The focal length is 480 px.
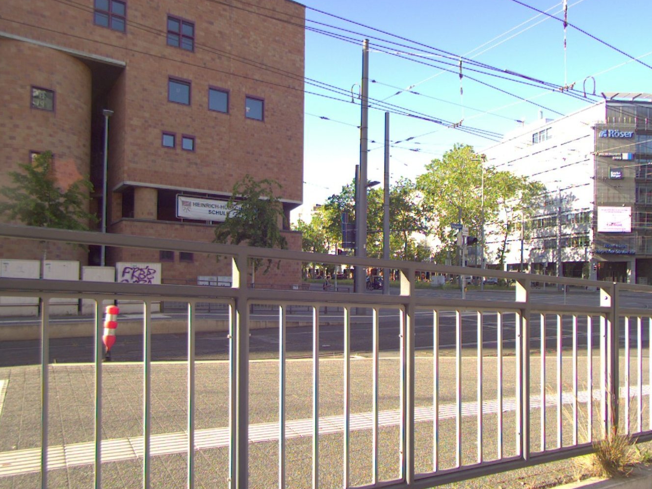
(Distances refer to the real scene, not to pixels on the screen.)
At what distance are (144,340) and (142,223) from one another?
2082cm

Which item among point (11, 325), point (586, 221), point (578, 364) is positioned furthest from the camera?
point (586, 221)

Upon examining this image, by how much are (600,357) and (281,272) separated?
27496 millimetres

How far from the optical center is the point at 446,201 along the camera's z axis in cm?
6934

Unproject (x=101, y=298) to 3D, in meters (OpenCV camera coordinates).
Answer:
(-6.01, 1.39, 12.82)

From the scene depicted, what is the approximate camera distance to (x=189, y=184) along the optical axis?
30.1m

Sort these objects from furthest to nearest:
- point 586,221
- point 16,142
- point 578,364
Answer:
point 586,221 > point 16,142 > point 578,364

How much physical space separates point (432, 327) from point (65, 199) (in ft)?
57.6

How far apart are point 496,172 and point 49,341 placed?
60.3 m

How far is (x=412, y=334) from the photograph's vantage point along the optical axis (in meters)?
11.0

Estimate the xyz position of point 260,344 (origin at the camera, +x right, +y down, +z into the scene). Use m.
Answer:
(-1.23, 1.81, 8.98)

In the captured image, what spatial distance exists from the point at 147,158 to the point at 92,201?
7.42 meters

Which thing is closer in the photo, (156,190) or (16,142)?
(16,142)

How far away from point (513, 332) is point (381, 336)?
3582 millimetres

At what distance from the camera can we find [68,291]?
12360 mm

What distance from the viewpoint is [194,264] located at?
3015 centimetres

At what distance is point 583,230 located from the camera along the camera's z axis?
222ft

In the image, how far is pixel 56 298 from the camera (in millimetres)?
12229

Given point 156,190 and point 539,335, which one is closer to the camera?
point 539,335

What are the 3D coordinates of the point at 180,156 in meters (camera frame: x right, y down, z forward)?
(-9.00, -5.18, 29.96)

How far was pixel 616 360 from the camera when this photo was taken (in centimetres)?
692

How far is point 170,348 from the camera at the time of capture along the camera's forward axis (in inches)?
334
